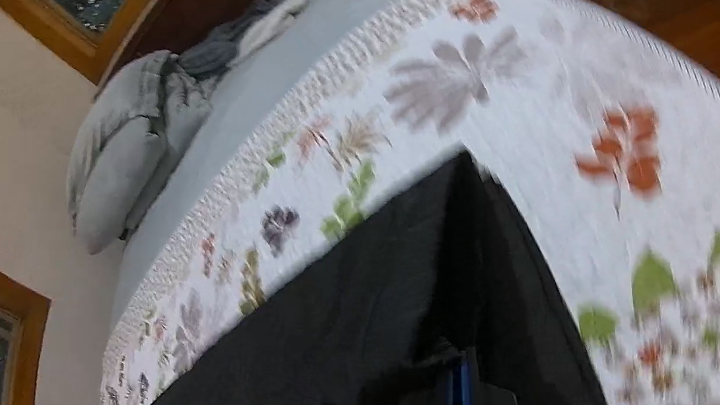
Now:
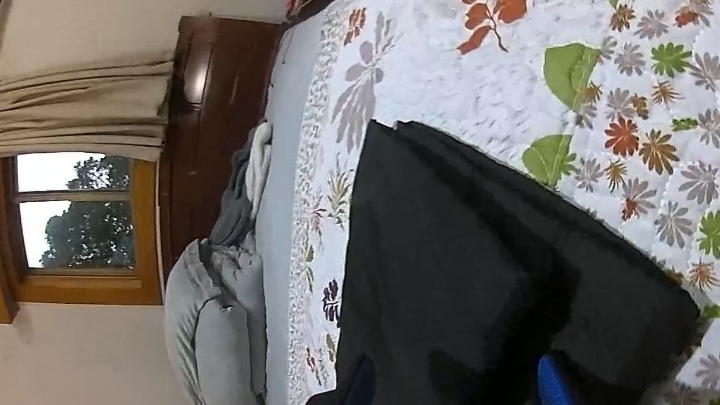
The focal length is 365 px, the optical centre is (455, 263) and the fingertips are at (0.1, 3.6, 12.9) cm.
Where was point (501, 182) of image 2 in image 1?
[554, 311]
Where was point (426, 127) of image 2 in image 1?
[514, 207]
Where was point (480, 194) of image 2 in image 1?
[534, 308]
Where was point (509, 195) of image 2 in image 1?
[558, 331]
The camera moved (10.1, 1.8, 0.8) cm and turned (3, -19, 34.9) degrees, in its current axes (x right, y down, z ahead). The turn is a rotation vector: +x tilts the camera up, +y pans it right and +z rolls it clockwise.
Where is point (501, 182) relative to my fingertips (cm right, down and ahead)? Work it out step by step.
Same point in image 1: (554, 311)
Lens distortion: small
Without the rotation = (554, 311) rotated by (-3, 19, -34.9) degrees = (714, 222)
Shift in x = 714 - 501 = 213 px
Pixels from centre = 714 - 455 = 259 px
Depth = (focal length · move right - pixels from centre · move ahead) / shift = (365 · 10.1 - 259 · 0.8) / 213 = (3686.5 - 207.2) / 213 = 3479.3 / 213 = 16.3 cm
Right of the camera = (x - centre x) · depth / focal length = (501 - 455) · 16.3 / 365 = 2.1 cm
Down from the camera = (y - centre y) · depth / focal length = (182 - 263) · 16.3 / 365 = -3.6 cm
Offset = (right, down, depth) - fingertips = (2.1, -3.6, 16.3) - (0.1, 3.6, 12.9) = (2.0, -7.2, 3.4) cm
Would the fingertips close on that exact spot? no
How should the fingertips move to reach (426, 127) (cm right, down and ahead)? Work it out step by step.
Same point in image 1: (514, 207)
Lens distortion: small
Without the rotation = (514, 207) rotated by (-3, 19, -34.9) degrees = (598, 157)
Shift in x = 598 - 426 = 172 px
Pixels from centre = 598 - 455 = 143 px
Depth = (focal length · move right - pixels from centre · move ahead) / shift = (365 · 10.1 - 143 · 0.8) / 172 = (3686.5 - 114.4) / 172 = 3572.1 / 172 = 20.8 cm
Right of the camera ≈ -1.8 cm
Down from the camera ≈ -8.2 cm
Offset = (right, down, depth) - fingertips = (-1.8, -8.2, 20.8) - (0.1, 3.6, 12.9) = (-1.9, -11.8, 7.9) cm
Would the fingertips close on that exact spot? no
